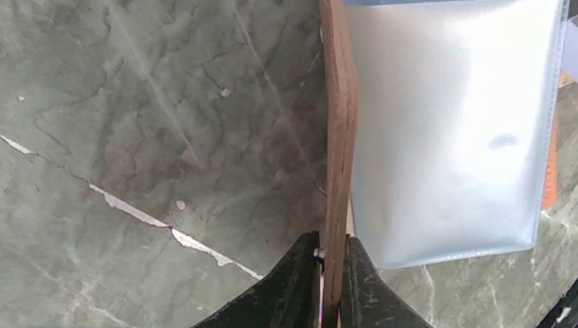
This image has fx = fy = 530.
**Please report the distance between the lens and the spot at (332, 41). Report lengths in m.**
0.146m

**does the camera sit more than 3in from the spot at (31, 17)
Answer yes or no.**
yes

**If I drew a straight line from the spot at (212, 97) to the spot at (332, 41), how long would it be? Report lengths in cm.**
3.8cm

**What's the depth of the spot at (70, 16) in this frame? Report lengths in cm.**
13.5cm

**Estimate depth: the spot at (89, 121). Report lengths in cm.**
14.5cm

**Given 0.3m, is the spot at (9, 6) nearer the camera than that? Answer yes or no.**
yes

